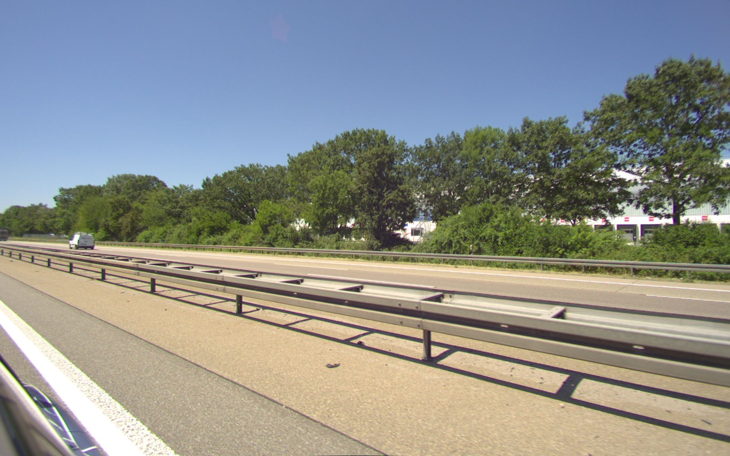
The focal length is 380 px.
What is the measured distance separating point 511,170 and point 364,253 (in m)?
17.7

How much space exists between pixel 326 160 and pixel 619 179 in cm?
3262

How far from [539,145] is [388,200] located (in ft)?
53.9

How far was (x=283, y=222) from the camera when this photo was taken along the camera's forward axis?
44665 mm

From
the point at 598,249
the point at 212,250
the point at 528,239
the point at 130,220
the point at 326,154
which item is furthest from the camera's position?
the point at 130,220

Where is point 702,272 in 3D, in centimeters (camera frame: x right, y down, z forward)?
(1586, 204, 1755)

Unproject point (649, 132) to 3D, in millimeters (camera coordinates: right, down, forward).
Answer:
(21644, -6838, 28236)

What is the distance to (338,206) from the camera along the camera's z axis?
41.1 m

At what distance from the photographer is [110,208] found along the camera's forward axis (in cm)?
7379

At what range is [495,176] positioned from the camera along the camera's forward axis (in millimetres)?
36073

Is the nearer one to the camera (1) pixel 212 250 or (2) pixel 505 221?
(2) pixel 505 221

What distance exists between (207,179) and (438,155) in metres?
43.3

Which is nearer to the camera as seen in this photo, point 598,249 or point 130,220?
point 598,249

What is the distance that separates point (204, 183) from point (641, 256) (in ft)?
208

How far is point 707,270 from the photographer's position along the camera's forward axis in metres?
15.9

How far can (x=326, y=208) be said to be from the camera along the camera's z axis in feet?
134

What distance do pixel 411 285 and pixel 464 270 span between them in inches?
387

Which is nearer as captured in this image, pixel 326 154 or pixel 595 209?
pixel 595 209

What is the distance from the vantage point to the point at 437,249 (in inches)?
1074

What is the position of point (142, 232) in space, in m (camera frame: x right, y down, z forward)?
(-39.83, 0.99, 69.81)

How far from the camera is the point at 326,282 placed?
12922mm

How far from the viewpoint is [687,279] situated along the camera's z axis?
15.9 meters

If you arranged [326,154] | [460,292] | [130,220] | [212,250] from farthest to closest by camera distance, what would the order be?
[130,220] → [326,154] → [212,250] → [460,292]
